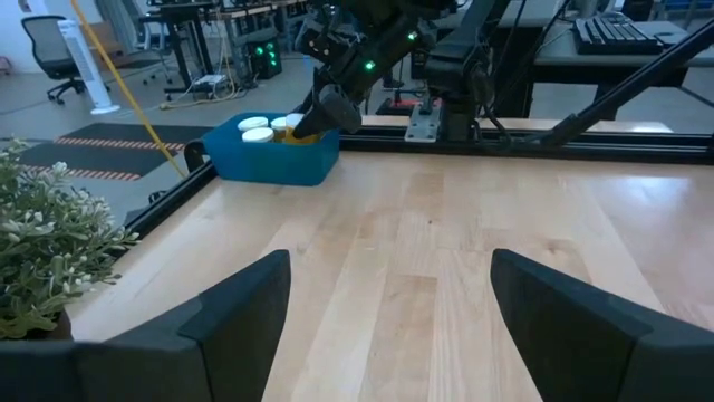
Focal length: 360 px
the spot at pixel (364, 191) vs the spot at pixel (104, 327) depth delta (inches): 7
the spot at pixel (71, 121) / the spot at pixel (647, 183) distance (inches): 183
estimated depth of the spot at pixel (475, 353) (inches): 11
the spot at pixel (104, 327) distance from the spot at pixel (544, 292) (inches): 15
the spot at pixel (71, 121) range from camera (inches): 143
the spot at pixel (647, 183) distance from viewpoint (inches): 18
